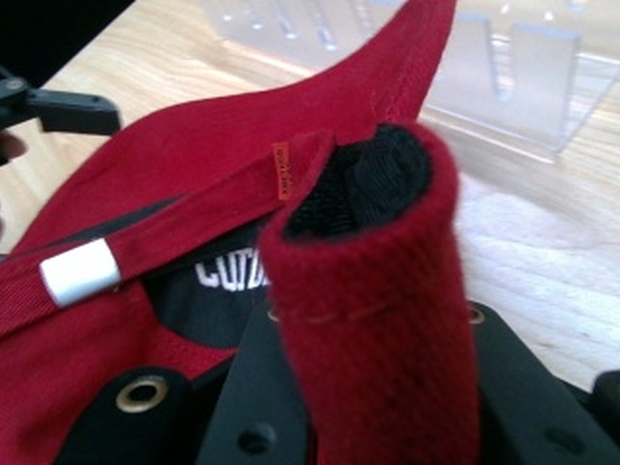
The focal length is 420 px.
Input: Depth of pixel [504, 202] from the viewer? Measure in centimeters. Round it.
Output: It's about 20 centimeters away.
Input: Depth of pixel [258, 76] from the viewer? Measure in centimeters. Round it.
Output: It's about 32 centimeters away.
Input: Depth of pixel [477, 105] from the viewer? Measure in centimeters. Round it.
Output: It's about 22 centimeters away.
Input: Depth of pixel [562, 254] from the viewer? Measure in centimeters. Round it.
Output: It's about 18 centimeters away.
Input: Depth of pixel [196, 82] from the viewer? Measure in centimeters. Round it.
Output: It's about 35 centimeters away.
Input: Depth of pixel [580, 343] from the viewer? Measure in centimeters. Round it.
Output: It's about 16 centimeters away.
